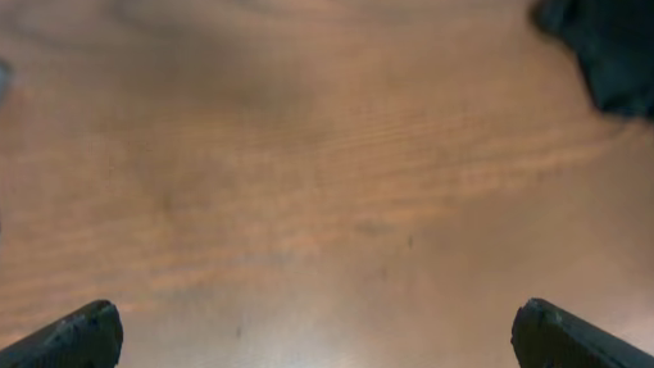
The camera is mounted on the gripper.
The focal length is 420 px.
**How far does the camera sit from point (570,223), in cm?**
Around 43.8 cm.

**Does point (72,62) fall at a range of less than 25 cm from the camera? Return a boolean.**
false

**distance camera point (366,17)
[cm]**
I'd estimate 42.2 cm.

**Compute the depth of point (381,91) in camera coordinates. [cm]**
Roughly 41.0 cm from the viewpoint.

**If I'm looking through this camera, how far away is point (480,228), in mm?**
I'd estimate 408 mm.

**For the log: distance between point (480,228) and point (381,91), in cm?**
They're about 16.5 cm apart.

